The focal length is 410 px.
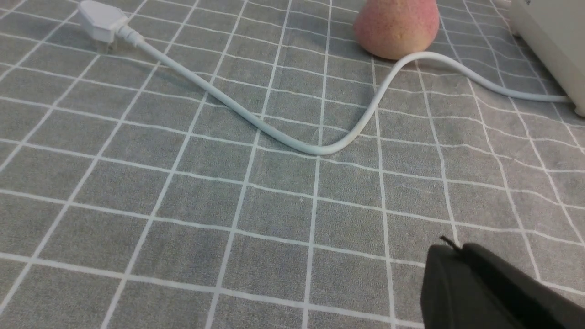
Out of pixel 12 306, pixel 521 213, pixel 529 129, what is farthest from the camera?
pixel 529 129

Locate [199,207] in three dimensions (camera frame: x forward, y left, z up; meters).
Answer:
(0.242, 0.056, -0.022)

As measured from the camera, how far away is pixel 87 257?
20.3cm

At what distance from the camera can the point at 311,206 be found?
26.4 cm

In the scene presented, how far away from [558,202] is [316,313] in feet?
0.76

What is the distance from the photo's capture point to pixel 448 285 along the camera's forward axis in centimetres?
9.1

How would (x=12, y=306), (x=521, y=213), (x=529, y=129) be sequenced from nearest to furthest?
(x=12, y=306) < (x=521, y=213) < (x=529, y=129)

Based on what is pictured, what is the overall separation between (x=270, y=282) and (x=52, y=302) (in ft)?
0.33

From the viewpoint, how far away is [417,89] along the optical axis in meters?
0.40

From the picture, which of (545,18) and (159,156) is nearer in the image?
(159,156)

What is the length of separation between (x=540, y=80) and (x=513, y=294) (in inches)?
17.28

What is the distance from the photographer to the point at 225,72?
34.5cm

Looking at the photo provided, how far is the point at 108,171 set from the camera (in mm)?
243

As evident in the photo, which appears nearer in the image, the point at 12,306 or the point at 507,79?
the point at 12,306

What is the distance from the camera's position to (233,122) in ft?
0.99

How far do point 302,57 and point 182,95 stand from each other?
136 mm

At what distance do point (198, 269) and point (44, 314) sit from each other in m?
0.07

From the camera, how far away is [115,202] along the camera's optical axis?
23.0 cm

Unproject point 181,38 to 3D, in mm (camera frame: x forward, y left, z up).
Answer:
(365, 101, 116)

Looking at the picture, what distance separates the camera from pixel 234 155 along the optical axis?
27.9 centimetres

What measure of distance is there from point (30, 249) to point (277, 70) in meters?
0.24

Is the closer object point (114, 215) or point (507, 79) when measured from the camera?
point (114, 215)

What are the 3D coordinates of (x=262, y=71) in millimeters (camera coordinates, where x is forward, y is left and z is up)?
(361, 29, 86)
